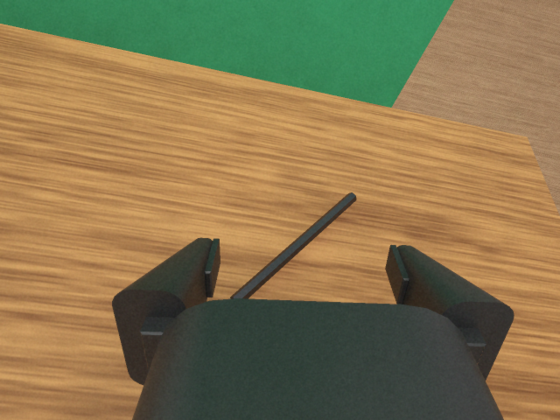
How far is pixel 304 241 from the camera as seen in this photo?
184mm

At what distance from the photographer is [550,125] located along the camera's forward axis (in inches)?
79.03

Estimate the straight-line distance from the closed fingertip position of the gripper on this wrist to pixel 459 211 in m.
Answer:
0.119

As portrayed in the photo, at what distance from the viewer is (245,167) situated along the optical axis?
0.677ft

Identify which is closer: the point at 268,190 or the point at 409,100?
the point at 268,190

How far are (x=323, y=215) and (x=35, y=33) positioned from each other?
19.0cm

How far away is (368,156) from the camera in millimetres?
231

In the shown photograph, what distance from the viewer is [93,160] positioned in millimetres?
189

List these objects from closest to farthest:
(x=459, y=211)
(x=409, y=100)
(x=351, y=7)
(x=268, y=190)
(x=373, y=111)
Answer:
(x=268, y=190)
(x=459, y=211)
(x=373, y=111)
(x=351, y=7)
(x=409, y=100)

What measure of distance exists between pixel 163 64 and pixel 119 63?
0.078ft

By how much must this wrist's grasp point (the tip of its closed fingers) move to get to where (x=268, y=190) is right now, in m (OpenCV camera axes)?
(-0.015, -0.026, 0.055)

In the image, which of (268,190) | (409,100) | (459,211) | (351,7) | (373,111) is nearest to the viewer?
(268,190)

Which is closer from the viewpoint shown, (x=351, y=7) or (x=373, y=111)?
(x=373, y=111)

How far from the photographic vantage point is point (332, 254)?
0.620 ft

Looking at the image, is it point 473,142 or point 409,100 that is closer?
point 473,142

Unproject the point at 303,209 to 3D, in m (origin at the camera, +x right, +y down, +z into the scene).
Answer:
(0.011, 0.000, 0.200)

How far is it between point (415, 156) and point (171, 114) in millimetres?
141

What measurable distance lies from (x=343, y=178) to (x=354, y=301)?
6.9 cm

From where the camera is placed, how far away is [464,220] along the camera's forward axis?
0.718 ft

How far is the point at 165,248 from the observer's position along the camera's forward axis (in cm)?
17.2

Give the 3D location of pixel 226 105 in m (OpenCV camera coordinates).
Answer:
(-0.030, -0.059, 0.228)

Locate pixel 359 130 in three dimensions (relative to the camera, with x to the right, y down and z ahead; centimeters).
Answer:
(4.7, -4.7, 24.1)

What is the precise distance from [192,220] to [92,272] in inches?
1.80

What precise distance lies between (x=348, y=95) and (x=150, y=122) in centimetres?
38.3

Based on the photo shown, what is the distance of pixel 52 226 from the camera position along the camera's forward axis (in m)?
0.167
